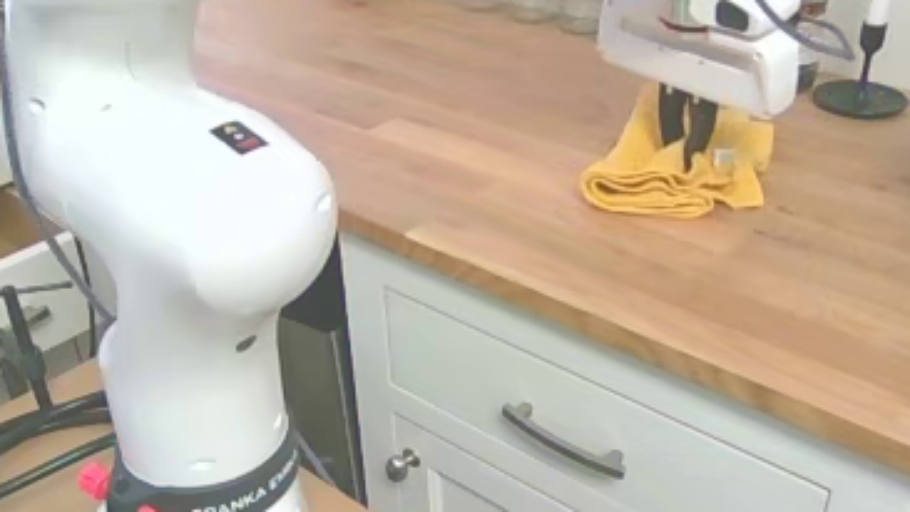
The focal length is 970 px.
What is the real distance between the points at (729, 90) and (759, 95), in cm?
3.0
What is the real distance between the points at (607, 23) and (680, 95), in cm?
9.6
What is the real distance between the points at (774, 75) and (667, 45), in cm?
11.2
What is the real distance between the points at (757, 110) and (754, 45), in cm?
6.2
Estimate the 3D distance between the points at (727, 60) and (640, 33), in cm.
9.5
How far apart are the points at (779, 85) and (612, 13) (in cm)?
17.8
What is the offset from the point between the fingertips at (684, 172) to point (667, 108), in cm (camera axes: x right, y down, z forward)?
-2.5, -5.7, -3.9
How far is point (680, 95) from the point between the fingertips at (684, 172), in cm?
8.9
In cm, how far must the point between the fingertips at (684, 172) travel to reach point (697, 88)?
11.0
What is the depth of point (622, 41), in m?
0.911
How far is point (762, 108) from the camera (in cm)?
83.1
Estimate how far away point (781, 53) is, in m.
0.801
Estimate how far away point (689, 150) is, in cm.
92.6
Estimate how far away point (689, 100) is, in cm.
89.6
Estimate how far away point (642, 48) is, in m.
0.898
